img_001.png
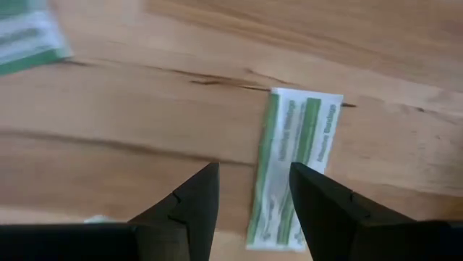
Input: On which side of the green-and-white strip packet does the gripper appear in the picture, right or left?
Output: left
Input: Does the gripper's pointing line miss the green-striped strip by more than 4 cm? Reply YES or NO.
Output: NO
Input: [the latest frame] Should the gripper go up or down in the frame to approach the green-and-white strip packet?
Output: up
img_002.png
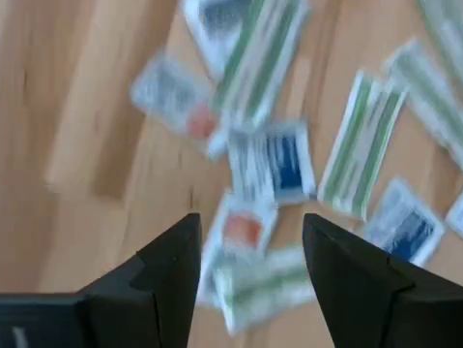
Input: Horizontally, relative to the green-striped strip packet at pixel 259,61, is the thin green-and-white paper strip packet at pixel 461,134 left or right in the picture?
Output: right
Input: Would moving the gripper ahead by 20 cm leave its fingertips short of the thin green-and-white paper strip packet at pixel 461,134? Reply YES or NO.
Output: NO
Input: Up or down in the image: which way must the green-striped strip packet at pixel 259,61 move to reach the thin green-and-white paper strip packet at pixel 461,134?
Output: down
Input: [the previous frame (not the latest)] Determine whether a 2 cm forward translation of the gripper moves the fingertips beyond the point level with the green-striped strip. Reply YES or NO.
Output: YES
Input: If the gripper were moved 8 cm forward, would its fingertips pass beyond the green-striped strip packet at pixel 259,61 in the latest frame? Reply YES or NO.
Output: NO
